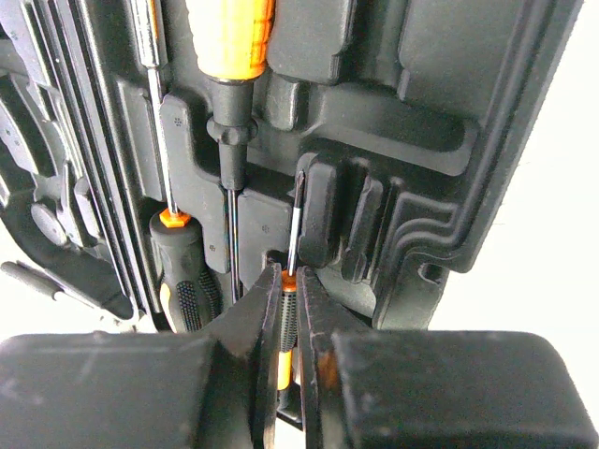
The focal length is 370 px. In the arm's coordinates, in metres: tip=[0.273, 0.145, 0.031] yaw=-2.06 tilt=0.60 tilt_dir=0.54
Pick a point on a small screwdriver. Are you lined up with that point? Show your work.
Small screwdriver: at (292, 261)
Spot straight below the gripper: (289, 272)
Gap right in the picture ≈ 0.003 m
Gap up in the picture ≈ 0.009 m
Picture right, in the arm's axes = (cos(yaw), sin(yaw)) = (cos(-2.06), sin(-2.06)) = (-0.470, -0.883)
Picture up, in the arm's axes = (-sin(yaw), cos(yaw)) = (0.883, -0.470)
Move = gap right × picture right + gap up × picture up = 0.003 × (-0.470, -0.883) + 0.009 × (0.883, -0.470) = (0.007, -0.007) m
Goal = tip + move = (0.273, 0.145) + (0.007, -0.007) = (0.280, 0.138) m
Length of the move = √(0.007² + (-0.007)²) = 0.010 m
Lined up (within 0.02 m)? 0.010 < 0.02, so yes
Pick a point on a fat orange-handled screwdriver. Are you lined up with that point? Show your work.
Fat orange-handled screwdriver: at (229, 28)
Spot straight below the gripper: (289, 272)
Gap right in the picture ≈ -0.011 m
Gap up in the picture ≈ 0.088 m
Picture right, in the arm's axes = (cos(yaw), sin(yaw)) = (cos(-2.06), sin(-2.06)) = (-0.470, -0.883)
Picture up, in the arm's axes = (-sin(yaw), cos(yaw)) = (0.883, -0.470)
Move = gap right × picture right + gap up × picture up = -0.011 × (-0.470, -0.883) + 0.088 × (0.883, -0.470) = (0.083, -0.032) m
Goal = tip + move = (0.273, 0.145) + (0.083, -0.032) = (0.356, 0.113) m
Length of the move = √(0.083² + (-0.032)²) = 0.089 m
Lined up (within 0.02 m)? 0.089 ≥ 0.02, so no
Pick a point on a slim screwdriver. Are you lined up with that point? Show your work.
Slim screwdriver: at (190, 298)
Spot straight below the gripper: (289, 272)
Gap right in the picture ≈ -0.055 m
Gap up in the picture ≈ -0.036 m
Picture right, in the arm's axes = (cos(yaw), sin(yaw)) = (cos(-2.06), sin(-2.06)) = (-0.470, -0.883)
Picture up, in the arm's axes = (-sin(yaw), cos(yaw)) = (0.883, -0.470)
Move = gap right × picture right + gap up × picture up = -0.055 × (-0.470, -0.883) + (-0.036) × (0.883, -0.470) = (-0.006, 0.065) m
Goal = tip + move = (0.273, 0.145) + (-0.006, 0.065) = (0.267, 0.210) m
Length of the move = √((-0.006)² + 0.065²) = 0.065 m
Lined up (within 0.02 m)? 0.065 ≥ 0.02, so no
